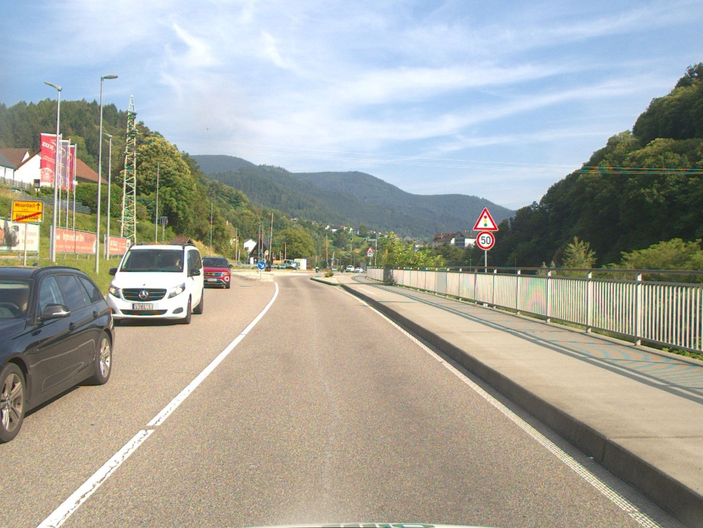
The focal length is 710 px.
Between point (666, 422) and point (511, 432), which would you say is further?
point (511, 432)

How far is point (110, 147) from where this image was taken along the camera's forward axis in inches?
1393

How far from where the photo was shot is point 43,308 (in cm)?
788

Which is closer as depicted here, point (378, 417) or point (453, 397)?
point (378, 417)

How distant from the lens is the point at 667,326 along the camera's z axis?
35.9ft

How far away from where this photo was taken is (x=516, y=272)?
62.1 ft

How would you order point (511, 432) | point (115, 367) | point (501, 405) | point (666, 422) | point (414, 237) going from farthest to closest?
point (414, 237)
point (115, 367)
point (501, 405)
point (511, 432)
point (666, 422)

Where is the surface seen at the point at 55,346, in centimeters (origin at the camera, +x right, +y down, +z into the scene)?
(-294, 78, 699)

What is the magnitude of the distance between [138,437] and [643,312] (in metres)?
8.79

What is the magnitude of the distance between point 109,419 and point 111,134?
31.1m

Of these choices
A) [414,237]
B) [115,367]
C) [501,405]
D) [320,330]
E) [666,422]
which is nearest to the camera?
[666,422]

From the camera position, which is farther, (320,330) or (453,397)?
(320,330)

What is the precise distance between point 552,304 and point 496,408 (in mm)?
9203

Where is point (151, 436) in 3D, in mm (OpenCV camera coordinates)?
(-1740, 1428, 6148)

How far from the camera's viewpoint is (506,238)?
23.4 metres

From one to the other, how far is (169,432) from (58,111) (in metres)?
22.2

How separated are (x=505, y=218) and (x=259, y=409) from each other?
56.8 feet

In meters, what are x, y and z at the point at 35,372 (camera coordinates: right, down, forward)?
(-2.89, 0.94, 6.43)

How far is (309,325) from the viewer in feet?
54.8

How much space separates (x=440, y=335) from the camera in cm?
1332

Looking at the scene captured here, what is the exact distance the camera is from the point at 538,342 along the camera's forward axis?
39.7ft

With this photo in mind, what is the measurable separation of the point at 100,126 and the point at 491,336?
21.5 metres

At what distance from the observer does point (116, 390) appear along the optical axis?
8257 mm
